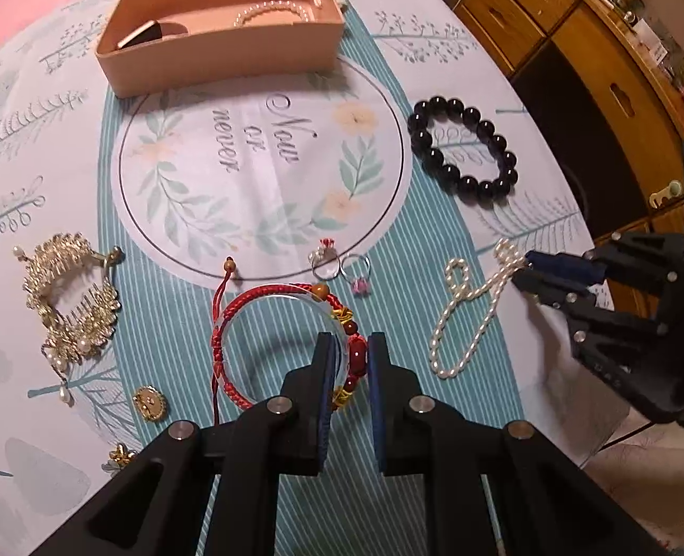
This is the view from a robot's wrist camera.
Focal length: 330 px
Comparing how far the spot at column 479, row 268 and the spot at column 580, row 318 are from the camera, the nearer is the spot at column 580, row 318.
In the depth comparison of the spot at column 204, row 199 and the spot at column 286, row 421, the closer one is the spot at column 286, row 421.
The distance from the camera to the spot at column 260, row 41 comes out to 16.8 cm.
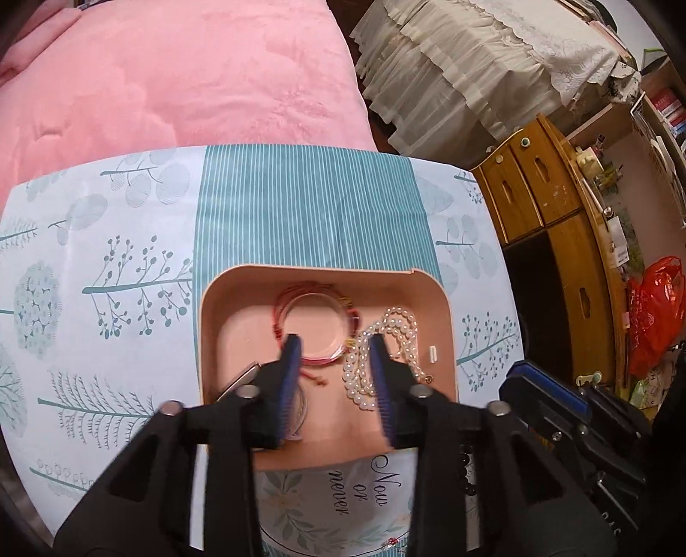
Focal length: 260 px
Comparing how far the spot at column 407, row 285 and the spot at column 531, row 131 are from the camera, the nearer is the spot at column 407, row 285.
In the depth comparison of the spot at column 471, row 118 and the spot at column 469, row 173, the closer one is the spot at column 469, row 173.
The distance from the camera to the spot at column 191, row 136 comes out to 35.1 cm.
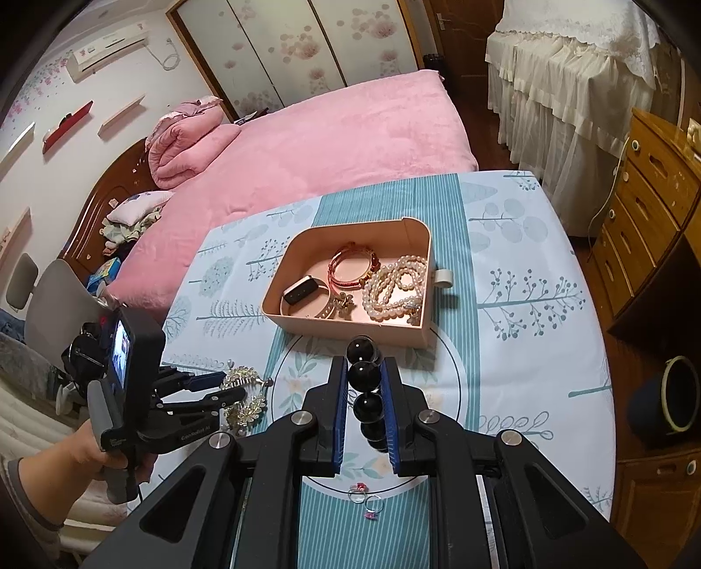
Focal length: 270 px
Comparing how far the spot at column 546, row 338 and the spot at column 342, row 163 are from the camera, the nearer is the spot at column 546, row 338.
In the depth comparison of the spot at column 133, row 319 and the spot at column 317, row 80, the closer one is the spot at column 133, row 319.
The distance from the camera to the spot at column 196, row 135 comes out to 131.7 cm.
